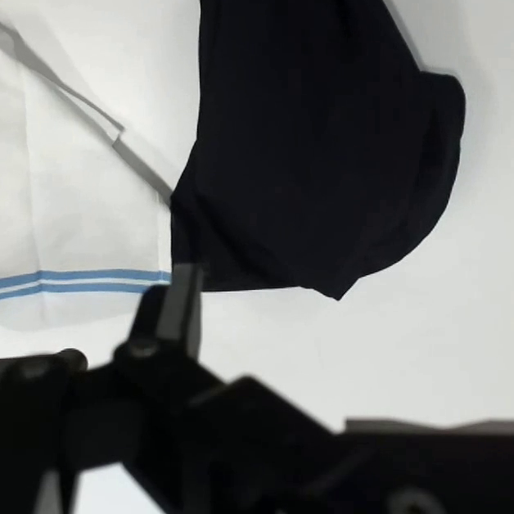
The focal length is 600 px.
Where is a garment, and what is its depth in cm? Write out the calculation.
Pixel: (312, 191)
Opposite edges: (201, 100), (460, 136)
Apparent span = sqrt((460 - 201)^2 + (136 - 100)^2) = 261 px
Actual span: about 21.1 cm
Distance from the camera = focal length * actual span / apparent span = 600 * 21.1 / 261 = 48.5 cm
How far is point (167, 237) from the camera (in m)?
0.57
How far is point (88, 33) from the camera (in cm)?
55.1
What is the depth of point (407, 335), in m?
0.62
